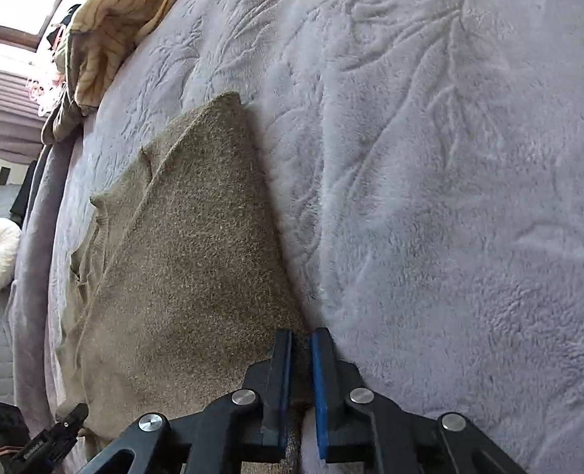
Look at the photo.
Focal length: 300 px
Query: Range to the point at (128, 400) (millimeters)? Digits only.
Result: 166
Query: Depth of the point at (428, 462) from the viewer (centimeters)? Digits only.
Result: 5.5
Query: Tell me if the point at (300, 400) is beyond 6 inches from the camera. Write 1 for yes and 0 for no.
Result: 0
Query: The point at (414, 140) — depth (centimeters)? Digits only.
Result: 8.2
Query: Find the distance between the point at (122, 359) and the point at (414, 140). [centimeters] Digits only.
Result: 20.7
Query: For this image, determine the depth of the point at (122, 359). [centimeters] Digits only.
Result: 17.0
